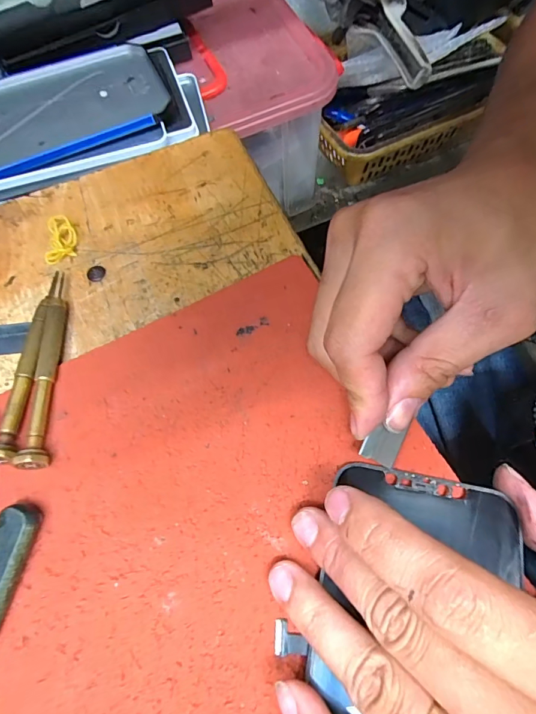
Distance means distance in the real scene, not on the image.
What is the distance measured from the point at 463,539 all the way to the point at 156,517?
12.8cm

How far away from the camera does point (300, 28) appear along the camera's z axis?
36.9 cm

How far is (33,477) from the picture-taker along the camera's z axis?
0.602 ft

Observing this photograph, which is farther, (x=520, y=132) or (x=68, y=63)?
(x=68, y=63)

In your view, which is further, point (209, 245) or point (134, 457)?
point (209, 245)

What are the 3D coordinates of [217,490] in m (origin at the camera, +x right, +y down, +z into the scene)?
(-0.022, 0.059, 0.179)

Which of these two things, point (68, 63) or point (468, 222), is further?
point (68, 63)

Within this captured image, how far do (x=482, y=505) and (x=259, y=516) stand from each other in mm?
93

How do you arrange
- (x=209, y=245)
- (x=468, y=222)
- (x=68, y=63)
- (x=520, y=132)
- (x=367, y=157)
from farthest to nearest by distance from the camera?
1. (x=367, y=157)
2. (x=68, y=63)
3. (x=209, y=245)
4. (x=520, y=132)
5. (x=468, y=222)

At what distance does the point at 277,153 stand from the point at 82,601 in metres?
0.39

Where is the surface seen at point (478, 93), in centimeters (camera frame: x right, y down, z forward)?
(22.5, -28.2, 43.0)

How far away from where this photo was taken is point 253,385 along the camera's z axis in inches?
7.77

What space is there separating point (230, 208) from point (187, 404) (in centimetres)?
13.0

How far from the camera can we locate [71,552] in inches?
6.74

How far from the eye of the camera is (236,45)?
367 mm

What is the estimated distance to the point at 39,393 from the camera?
0.635ft

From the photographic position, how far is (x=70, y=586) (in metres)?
0.17

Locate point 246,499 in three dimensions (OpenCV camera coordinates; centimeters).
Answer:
(-0.9, 6.3, 17.7)

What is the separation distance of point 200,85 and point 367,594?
38.1 centimetres

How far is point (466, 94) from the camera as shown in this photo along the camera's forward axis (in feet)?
1.40

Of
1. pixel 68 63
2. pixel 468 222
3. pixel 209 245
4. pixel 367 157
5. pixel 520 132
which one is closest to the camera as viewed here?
pixel 468 222

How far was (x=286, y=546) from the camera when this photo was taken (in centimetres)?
16.8

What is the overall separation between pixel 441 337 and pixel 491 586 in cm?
8.7
